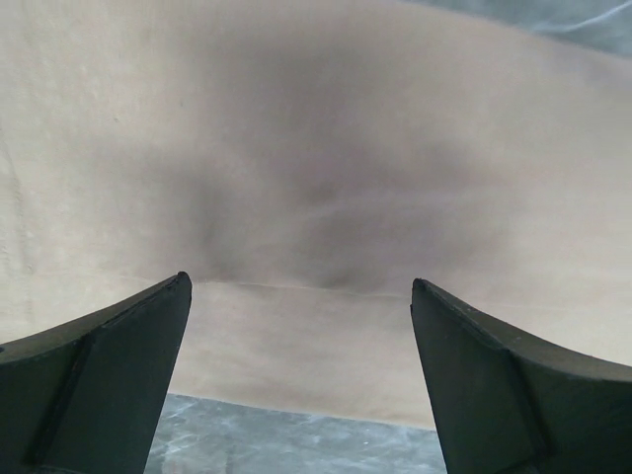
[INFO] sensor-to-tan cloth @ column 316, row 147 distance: 5.9 in
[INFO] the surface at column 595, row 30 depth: 5.3 in
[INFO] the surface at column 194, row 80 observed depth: 5.3 in
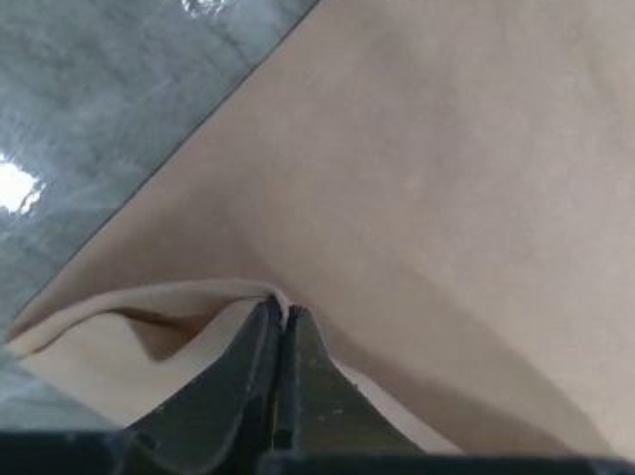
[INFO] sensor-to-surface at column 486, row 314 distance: 10.8 in
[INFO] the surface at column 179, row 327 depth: 9.3 in
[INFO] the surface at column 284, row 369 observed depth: 4.3 in
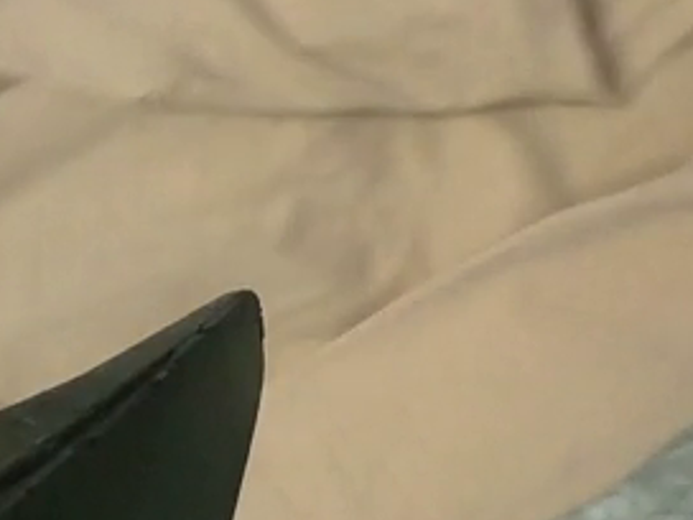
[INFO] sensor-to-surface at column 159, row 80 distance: 13.3 in
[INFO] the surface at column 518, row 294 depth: 13.7 in
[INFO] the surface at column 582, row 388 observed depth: 13.4 in
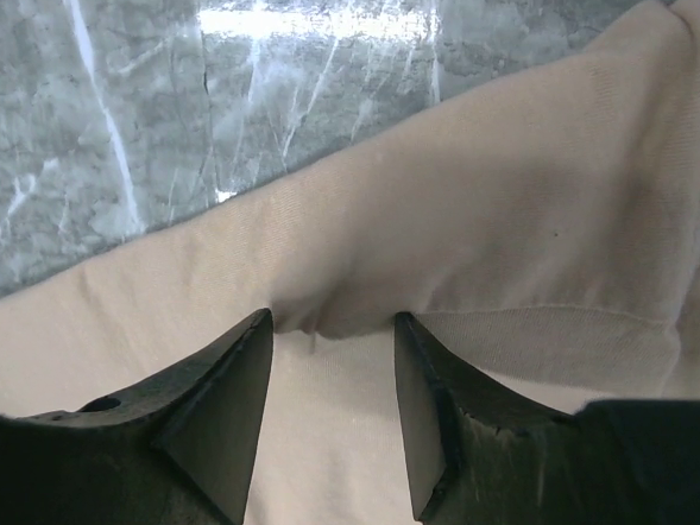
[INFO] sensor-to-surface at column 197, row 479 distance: 3.1 in
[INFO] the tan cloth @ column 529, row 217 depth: 4.9 in
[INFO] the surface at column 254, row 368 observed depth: 4.8 in
